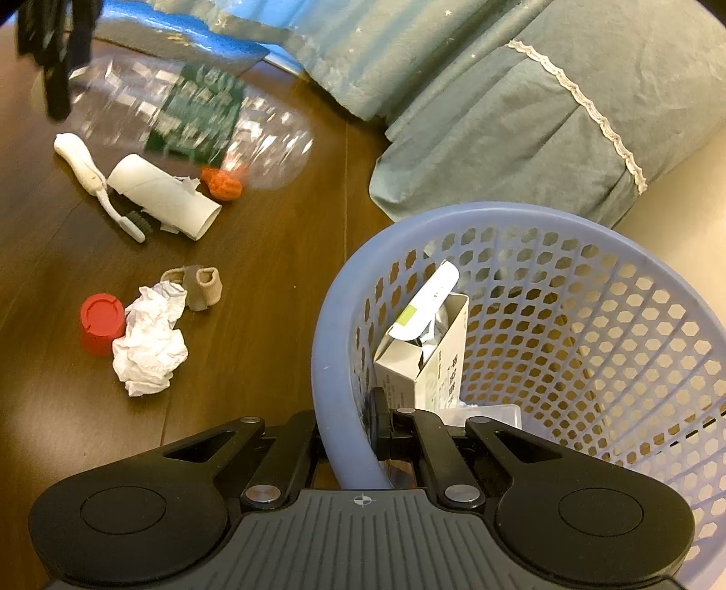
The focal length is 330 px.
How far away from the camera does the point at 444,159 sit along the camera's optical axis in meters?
0.54

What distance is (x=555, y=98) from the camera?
414 mm

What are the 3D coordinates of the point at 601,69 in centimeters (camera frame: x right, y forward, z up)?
(39.2, 35.3, 39.6)

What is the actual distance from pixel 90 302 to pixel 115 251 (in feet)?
0.25

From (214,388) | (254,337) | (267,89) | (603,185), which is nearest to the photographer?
(214,388)

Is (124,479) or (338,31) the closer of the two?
(124,479)

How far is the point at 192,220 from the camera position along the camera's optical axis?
28.0 cm

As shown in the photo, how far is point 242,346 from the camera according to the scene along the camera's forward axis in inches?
11.28

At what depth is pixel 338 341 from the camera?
10.1 centimetres

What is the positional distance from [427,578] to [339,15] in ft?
3.19

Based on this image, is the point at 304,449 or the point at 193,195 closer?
the point at 304,449

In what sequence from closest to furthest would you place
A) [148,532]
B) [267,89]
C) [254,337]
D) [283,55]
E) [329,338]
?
[148,532]
[329,338]
[254,337]
[267,89]
[283,55]

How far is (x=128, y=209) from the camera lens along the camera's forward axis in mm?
269

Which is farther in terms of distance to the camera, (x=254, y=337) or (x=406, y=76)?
(x=406, y=76)

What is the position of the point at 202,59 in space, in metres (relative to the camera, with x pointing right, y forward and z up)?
(-0.340, 0.523, 0.532)

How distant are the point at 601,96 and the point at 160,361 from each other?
0.67 m

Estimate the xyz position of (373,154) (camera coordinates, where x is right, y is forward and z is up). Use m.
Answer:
(0.022, 0.689, 0.337)

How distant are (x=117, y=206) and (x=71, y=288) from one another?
10.3 cm

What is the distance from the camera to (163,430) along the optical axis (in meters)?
0.21

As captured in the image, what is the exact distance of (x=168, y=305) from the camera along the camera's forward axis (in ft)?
0.75

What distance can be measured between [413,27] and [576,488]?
82.5cm

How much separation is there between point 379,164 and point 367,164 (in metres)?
0.02

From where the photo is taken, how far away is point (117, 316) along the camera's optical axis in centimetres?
20.0
